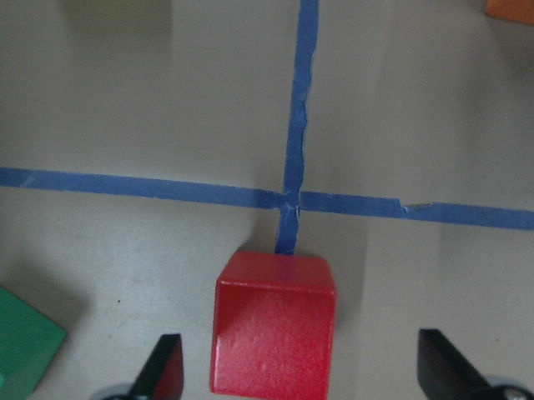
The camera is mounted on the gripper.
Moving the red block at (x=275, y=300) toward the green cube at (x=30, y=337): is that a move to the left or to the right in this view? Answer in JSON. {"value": "left"}
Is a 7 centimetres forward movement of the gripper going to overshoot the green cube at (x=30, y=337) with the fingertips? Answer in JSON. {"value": true}
